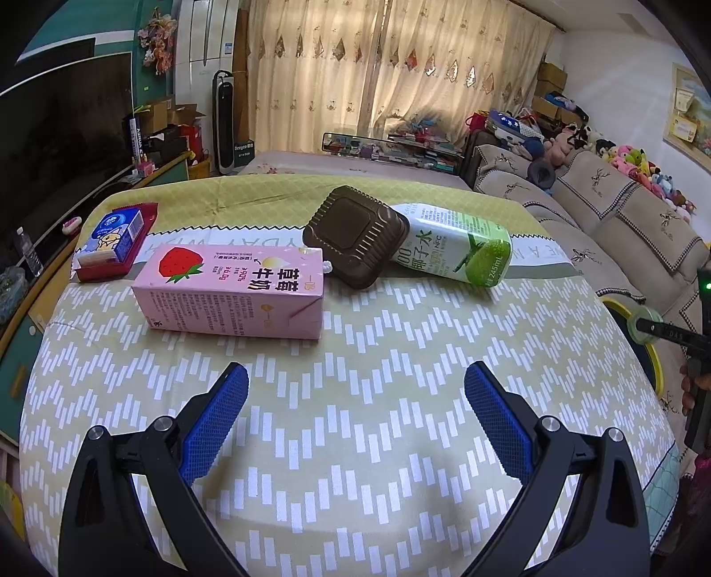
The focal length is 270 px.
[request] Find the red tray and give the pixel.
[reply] column 133, row 257
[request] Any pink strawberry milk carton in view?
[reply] Yes
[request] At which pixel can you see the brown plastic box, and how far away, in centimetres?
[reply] column 356, row 242, 19 centimetres
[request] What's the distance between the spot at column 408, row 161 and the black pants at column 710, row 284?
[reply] Not in the image
